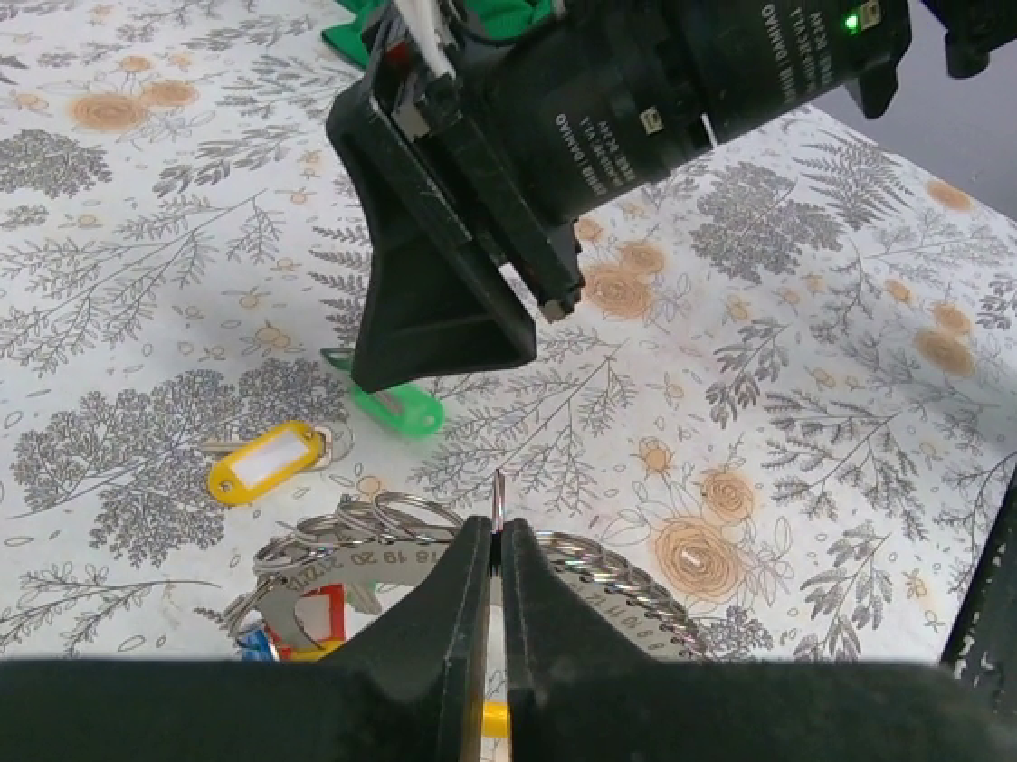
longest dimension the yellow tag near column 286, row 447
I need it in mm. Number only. 49
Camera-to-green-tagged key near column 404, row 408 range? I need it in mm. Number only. 309
